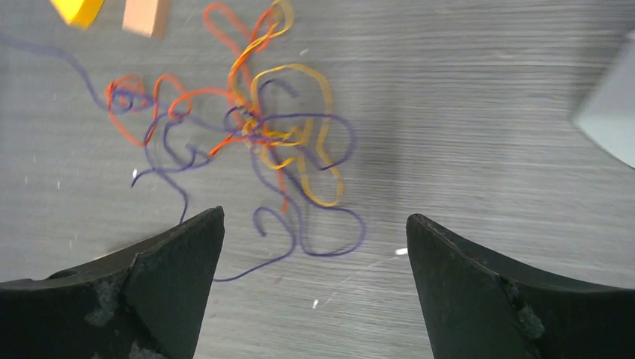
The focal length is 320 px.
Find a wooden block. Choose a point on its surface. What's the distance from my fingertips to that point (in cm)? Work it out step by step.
Where the fingertips would meet: at (312, 217), depth ≈ 14.9 cm
Wooden block: at (144, 15), depth ≈ 23.5 cm
Ahead = object depth - fingertip depth = 23.5 - 14.9 = 8.6 cm
Right of the fingertips ≈ -12.6 cm
Down from the fingertips ≈ -13.8 cm
Straight-line distance = sqrt(ahead^2 + right^2 + down^2) = sqrt(8.6^2 + (-12.6)^2 + (-13.8)^2) = 20.6 cm
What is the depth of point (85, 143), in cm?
27.7
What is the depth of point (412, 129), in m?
0.227
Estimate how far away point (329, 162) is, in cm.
24.1
